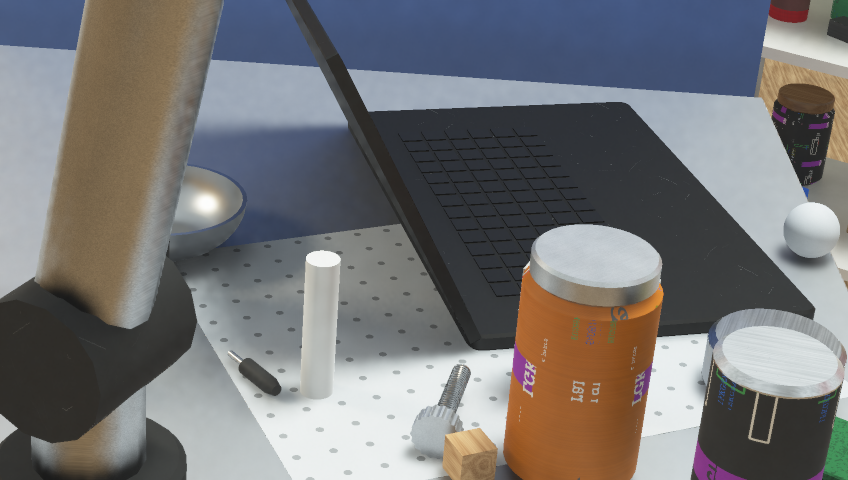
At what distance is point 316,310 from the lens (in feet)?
3.245

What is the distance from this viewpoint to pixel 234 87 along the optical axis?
4.704 ft

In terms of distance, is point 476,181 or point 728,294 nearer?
point 728,294

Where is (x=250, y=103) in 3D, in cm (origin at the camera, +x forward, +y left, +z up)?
(140.6, 14.3, 11.2)

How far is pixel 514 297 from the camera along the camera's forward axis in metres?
1.121

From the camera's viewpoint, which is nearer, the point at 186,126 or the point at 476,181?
the point at 186,126

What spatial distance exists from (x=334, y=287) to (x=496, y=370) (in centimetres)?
13.4

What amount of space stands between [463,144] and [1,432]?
1.610 ft

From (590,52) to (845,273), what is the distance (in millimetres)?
651

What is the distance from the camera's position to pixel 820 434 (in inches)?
33.55

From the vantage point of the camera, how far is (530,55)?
5.140 ft

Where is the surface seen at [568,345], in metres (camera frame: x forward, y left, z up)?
(0.898, -0.076, -0.055)

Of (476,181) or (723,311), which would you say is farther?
(476,181)

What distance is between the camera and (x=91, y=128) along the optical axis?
76.2 centimetres

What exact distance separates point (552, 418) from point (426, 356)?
6.52 inches

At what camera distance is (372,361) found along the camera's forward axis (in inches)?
41.73

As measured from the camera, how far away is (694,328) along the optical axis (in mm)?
1114

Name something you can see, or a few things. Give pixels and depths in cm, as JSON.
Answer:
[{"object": "jar", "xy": [583, 355], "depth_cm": 89.8}, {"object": "laptop", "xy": [540, 187], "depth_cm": 127.2}]
